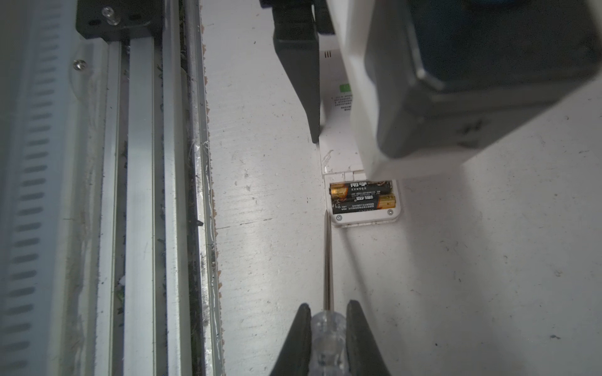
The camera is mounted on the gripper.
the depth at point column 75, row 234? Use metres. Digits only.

0.157

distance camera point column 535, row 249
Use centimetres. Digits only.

15.5

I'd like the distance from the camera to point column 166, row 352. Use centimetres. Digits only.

14.2

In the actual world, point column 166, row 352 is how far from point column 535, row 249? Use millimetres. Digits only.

271

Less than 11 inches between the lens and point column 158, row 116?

Yes.

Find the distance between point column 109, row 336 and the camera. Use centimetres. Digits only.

14.3

